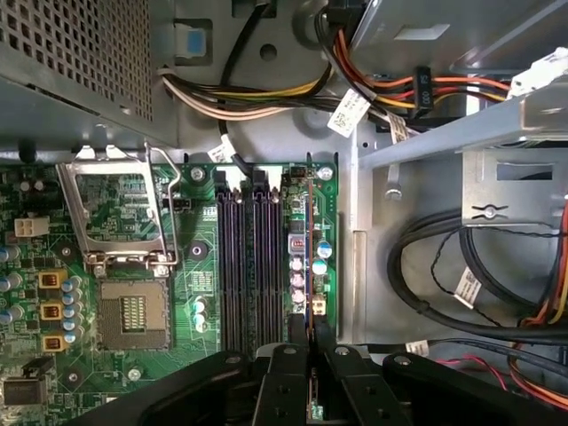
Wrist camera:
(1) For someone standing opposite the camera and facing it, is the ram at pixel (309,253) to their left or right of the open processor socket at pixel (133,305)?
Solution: left
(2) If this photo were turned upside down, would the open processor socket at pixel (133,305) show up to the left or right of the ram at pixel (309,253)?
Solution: right
